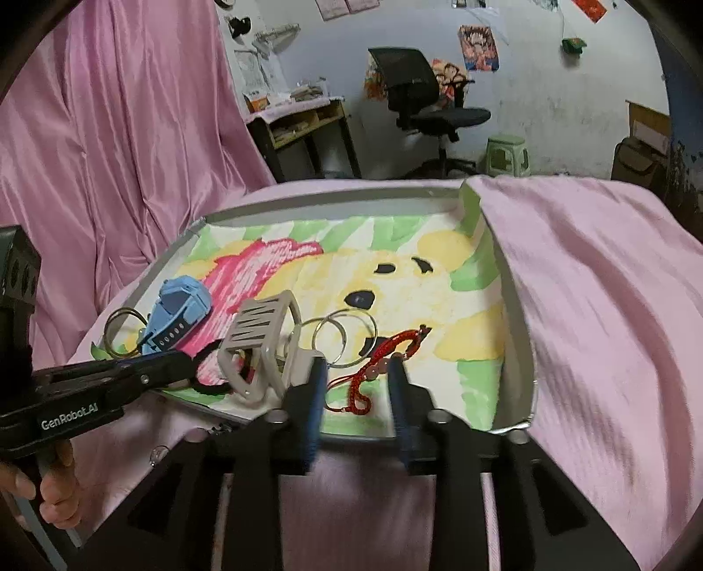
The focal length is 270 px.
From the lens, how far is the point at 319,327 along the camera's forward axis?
0.187 m

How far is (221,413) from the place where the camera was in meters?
0.115

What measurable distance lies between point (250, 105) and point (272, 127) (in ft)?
1.550

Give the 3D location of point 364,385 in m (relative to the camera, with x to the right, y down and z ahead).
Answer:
(0.006, 0.051, 0.147)

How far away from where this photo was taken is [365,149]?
5.780 ft

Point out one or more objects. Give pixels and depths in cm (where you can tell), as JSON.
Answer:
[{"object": "red beaded bracelet", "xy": [374, 369]}, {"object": "tray", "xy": [516, 351], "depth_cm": 12.4}]

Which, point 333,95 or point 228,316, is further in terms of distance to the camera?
point 333,95

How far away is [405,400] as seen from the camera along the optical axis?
0.278 feet

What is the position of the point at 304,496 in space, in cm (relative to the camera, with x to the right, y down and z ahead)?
(-2.4, 9.9, 10.6)

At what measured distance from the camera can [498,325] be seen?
150mm

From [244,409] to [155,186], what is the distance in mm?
877

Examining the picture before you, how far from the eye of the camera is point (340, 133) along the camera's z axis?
1.690 meters

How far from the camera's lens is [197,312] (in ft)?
0.649

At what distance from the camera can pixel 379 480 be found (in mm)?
107

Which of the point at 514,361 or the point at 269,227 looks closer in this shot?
the point at 514,361

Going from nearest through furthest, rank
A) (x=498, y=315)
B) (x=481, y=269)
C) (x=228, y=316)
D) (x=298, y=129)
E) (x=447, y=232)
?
(x=498, y=315), (x=481, y=269), (x=228, y=316), (x=447, y=232), (x=298, y=129)

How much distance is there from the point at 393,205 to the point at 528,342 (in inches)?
8.32

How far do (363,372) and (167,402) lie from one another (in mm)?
156
